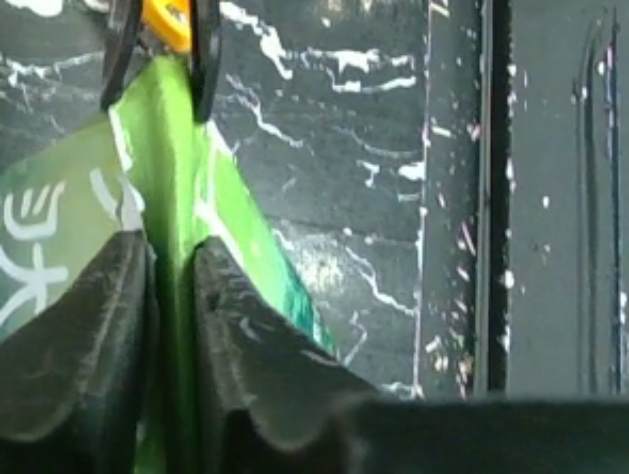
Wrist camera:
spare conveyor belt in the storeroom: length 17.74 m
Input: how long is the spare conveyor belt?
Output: The spare conveyor belt is 17.74 m long.
Input: What's the depth of the spot at (389, 255) in this frame? Reply in plain English.
Output: Approximately 37 cm.
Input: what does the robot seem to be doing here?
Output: It seems to be gripping a packet, probably to pick it up or move it.
Input: Need to know the nearer one: the black rail at pixel (583, 159) or the spot at (201, 246). Reply in plain English.
Output: The spot at (201, 246).
Input: Estimate the distance that separates the spot at (510, 16) and the black rail at pixel (583, 159). Reply in plain English.
Output: It's about 8 cm.
Input: How far does the spot at (201, 246) sit from the spot at (514, 60)? Reply in plain English.
Output: About 31 cm apart.
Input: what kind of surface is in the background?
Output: dark, marble-look surface with white veins
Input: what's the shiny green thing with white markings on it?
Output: It looks like a green plastic or foil packet with white printed characters.
